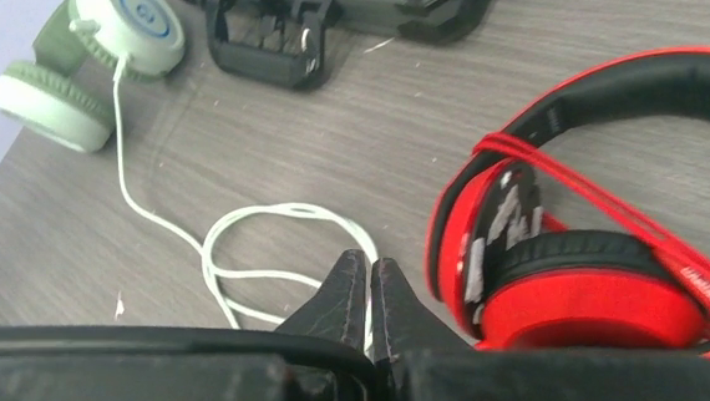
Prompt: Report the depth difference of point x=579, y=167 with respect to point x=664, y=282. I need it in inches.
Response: 4.0 in.

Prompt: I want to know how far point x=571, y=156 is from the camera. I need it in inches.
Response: 11.8 in.

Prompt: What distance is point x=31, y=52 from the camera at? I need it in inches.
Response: 27.6 in.

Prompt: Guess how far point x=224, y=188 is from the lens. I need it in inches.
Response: 17.0 in.

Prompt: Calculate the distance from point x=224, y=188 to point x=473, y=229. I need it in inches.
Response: 10.2 in.

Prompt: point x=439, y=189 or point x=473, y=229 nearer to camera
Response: Point x=473, y=229.

